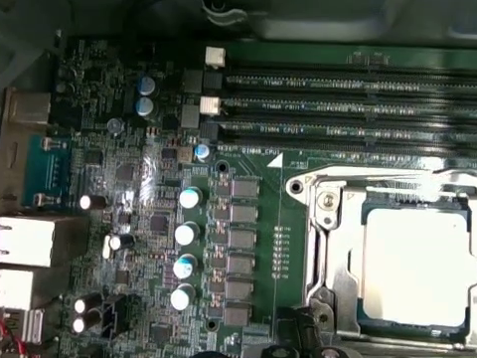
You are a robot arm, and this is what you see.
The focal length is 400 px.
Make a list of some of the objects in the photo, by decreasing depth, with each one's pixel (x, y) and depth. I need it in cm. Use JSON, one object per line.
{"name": "cylindrical capacitor", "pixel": [146, 86], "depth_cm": 17.2}
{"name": "cylindrical capacitor", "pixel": [145, 108], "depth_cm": 17.1}
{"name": "cylindrical capacitor", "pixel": [203, 152], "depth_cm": 16.6}
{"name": "cylindrical capacitor", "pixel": [124, 241], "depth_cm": 16.6}
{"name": "cylindrical capacitor", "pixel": [87, 202], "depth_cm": 16.5}
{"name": "cylindrical capacitor", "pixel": [191, 197], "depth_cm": 16.5}
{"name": "cylindrical capacitor", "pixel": [90, 300], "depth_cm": 16.4}
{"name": "cylindrical capacitor", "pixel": [187, 233], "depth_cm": 16.4}
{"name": "cylindrical capacitor", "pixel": [92, 317], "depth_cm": 16.2}
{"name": "cylindrical capacitor", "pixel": [186, 265], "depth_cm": 16.1}
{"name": "cylindrical capacitor", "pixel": [184, 294], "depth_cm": 16.1}

